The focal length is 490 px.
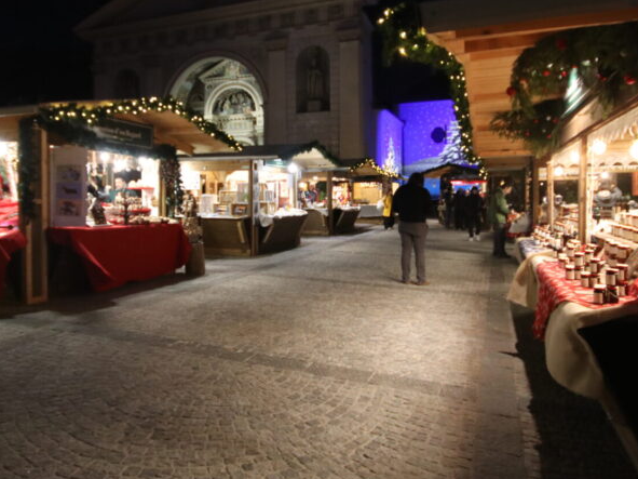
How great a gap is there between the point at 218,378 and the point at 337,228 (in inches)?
624

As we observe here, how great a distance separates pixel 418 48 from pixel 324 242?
1242 cm

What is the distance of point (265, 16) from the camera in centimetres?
2910

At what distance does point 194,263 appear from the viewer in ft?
31.0

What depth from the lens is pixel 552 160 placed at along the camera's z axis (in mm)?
8399

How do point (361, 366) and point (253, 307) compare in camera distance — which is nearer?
point (361, 366)

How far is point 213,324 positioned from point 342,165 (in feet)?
42.5

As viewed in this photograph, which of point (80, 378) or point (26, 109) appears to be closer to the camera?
point (80, 378)

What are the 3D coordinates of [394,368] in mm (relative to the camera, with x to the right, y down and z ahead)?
(666, 1149, 4561)

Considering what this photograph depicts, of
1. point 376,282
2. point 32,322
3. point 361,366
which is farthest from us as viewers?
point 376,282

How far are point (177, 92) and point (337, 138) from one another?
11.6 meters

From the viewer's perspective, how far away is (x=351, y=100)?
2824 centimetres

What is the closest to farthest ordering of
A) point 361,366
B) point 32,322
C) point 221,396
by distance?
point 221,396 < point 361,366 < point 32,322

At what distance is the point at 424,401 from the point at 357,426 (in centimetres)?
70

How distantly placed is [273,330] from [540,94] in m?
3.68

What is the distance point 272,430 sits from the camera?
3.28 meters

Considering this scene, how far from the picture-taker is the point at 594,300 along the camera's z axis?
3.04 m

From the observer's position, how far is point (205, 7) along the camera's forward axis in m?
30.8

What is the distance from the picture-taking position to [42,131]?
272 inches

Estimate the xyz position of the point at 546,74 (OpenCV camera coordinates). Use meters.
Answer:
(1.75, -1.29, 3.85)

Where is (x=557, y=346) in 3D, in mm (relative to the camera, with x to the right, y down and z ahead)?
(1368, 609, 2967)

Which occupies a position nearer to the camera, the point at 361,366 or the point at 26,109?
the point at 361,366

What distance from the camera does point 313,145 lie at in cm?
1550
